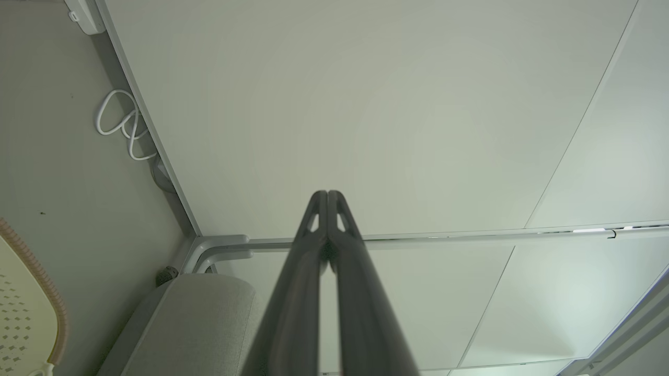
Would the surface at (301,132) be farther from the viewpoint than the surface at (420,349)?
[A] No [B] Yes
A
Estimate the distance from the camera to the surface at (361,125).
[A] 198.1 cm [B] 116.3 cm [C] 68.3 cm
C
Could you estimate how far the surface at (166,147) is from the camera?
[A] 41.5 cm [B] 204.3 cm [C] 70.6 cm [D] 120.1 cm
C
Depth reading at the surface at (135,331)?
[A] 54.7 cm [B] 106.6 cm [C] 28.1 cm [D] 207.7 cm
A
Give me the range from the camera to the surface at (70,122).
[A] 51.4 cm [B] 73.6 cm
A
